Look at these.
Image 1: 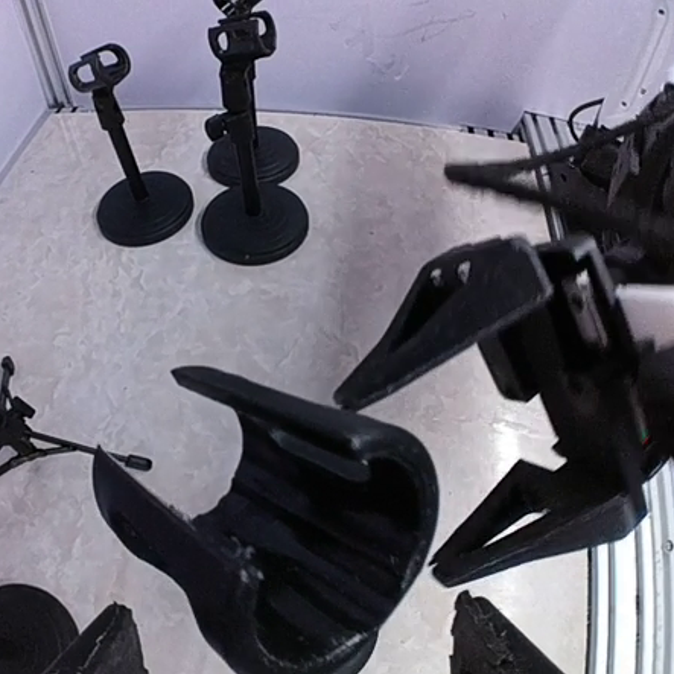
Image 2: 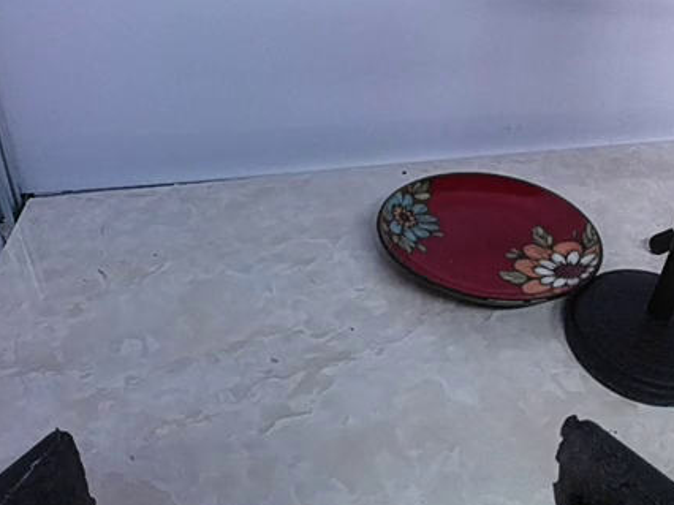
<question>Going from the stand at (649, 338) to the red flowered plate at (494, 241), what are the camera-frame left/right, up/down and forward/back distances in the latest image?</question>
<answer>2.5 inches to the left, then 1.9 inches up, then 4.2 inches forward.</answer>
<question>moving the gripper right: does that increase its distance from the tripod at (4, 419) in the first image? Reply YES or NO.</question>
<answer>YES.</answer>
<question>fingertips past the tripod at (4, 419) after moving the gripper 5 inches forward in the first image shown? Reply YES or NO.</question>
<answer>NO.</answer>
